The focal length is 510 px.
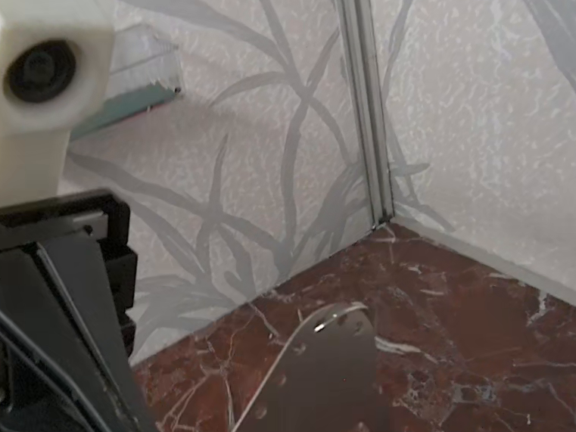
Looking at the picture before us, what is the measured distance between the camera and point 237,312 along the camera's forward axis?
787 millimetres

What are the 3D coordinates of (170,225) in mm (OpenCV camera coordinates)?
(-189, 16, 789)

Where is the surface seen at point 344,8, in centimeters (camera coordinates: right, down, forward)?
(7.1, -27.6, 83.6)

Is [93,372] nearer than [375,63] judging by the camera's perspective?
Yes

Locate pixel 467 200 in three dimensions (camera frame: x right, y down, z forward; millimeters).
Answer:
(247, -12, 805)

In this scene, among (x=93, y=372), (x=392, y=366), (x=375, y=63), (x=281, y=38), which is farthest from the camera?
(x=375, y=63)

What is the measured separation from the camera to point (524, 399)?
1.806ft

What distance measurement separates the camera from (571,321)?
2.080 feet

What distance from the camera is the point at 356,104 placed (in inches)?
35.43

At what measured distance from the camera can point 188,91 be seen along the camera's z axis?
753 mm

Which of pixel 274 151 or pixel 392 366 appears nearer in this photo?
pixel 392 366

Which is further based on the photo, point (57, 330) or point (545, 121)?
point (545, 121)

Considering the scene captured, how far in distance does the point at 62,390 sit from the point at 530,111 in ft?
2.14

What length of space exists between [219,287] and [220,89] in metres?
0.30

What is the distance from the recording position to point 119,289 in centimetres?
20.1

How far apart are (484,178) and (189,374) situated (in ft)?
1.55

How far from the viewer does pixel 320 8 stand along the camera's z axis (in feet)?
2.71

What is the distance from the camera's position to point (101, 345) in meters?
0.14

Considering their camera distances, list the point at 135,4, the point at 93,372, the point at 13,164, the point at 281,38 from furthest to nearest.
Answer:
1. the point at 281,38
2. the point at 135,4
3. the point at 13,164
4. the point at 93,372

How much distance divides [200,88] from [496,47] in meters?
0.37

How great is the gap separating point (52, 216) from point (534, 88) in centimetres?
60.6

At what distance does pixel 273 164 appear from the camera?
33.64 inches

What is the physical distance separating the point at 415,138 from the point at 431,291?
0.24 m
